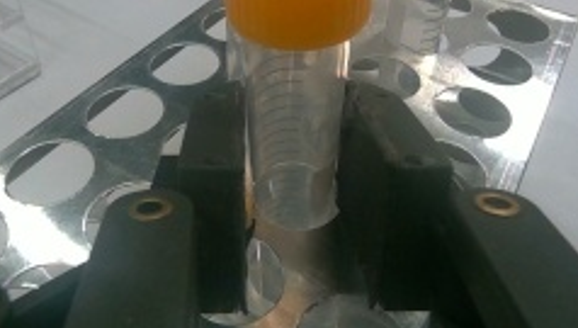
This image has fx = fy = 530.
- Which is closest to the camera between the surface at x=149, y=120 and the surface at x=443, y=202?
- The surface at x=443, y=202
- How far from the camera would you say the surface at x=440, y=88 is?
- 14 centimetres
- Estimate depth: the surface at x=540, y=88.
- 14 centimetres
- Work out how far the surface at x=440, y=88 is from the surface at x=149, y=120.
- 7 centimetres
- how far away is the surface at x=443, y=202 from the surface at x=282, y=200
- 3 centimetres
